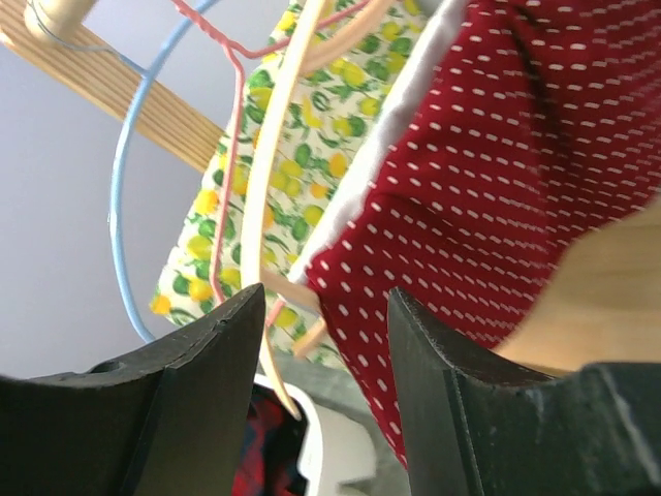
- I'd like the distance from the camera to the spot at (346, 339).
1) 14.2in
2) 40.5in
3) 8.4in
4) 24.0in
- 3
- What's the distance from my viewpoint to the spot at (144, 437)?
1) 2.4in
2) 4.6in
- 1
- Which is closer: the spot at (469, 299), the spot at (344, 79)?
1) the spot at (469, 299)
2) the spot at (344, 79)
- 1
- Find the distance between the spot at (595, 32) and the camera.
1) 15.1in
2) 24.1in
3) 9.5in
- 3
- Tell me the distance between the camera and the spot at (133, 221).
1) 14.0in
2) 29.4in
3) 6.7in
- 2
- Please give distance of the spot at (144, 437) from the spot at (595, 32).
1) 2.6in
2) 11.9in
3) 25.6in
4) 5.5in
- 2
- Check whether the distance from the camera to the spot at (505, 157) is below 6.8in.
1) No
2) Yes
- 1
